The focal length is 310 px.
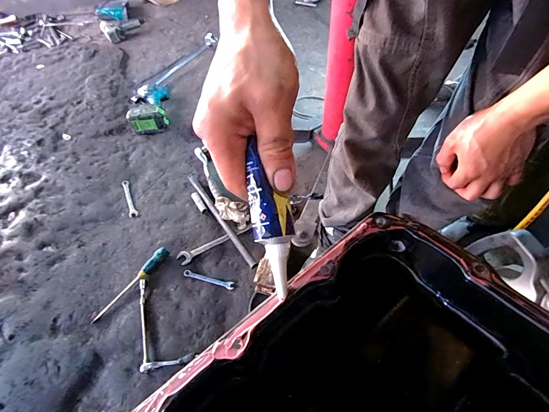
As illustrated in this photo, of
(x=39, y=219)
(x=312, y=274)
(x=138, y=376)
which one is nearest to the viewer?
(x=312, y=274)

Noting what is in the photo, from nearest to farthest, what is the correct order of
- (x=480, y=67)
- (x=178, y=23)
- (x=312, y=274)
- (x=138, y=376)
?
1. (x=312, y=274)
2. (x=480, y=67)
3. (x=138, y=376)
4. (x=178, y=23)

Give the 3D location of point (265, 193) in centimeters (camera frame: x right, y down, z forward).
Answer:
(-0.6, -0.8, 21.5)

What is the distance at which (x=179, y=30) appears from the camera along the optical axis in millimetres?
1821

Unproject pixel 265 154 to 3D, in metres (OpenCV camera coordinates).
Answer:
(-0.006, -0.035, 0.212)

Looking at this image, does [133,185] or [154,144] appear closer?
[133,185]

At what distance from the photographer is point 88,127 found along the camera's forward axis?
1.250 meters

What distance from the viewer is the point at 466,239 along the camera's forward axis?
2.955 feet

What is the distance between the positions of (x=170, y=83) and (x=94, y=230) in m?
0.812

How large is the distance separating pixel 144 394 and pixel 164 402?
1.957ft

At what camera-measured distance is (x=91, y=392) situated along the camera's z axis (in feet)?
2.227

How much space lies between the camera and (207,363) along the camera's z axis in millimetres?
193

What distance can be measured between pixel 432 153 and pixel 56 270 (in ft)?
3.157

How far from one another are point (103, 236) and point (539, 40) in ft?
3.377

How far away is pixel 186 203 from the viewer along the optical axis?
39.69 inches

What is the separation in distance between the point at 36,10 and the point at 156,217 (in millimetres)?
2032

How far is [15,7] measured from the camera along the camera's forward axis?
200.8cm

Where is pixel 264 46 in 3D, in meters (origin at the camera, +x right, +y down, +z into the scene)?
(-0.006, -0.099, 0.196)

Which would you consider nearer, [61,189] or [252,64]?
[252,64]

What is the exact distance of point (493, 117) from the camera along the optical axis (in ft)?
1.263

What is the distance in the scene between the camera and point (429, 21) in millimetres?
373

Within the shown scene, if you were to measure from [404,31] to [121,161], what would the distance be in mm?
1041

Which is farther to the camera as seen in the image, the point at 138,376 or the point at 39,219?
the point at 39,219
